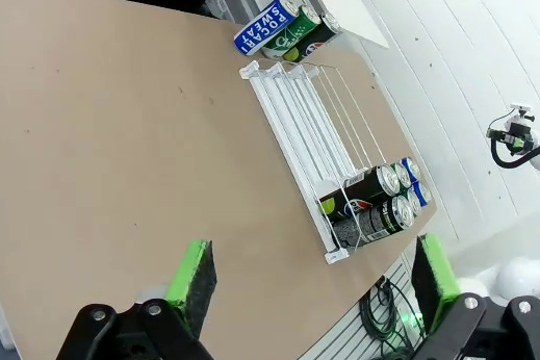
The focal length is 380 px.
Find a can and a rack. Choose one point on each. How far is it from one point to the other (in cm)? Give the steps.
Can: at (281, 11), depth ≈ 65.4 cm
Rack: at (306, 98), depth ≈ 80.6 cm
Gap across the image ≈ 15.4 cm
Depth gap = 80.6 − 65.4 = 15.2 cm
Distance = √(gap across the image² + depth gap²) = √(15.4² + 15.2²) = 21.6 cm
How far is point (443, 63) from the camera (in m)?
1.904
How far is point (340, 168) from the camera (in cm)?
77.4
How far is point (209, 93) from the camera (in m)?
0.599
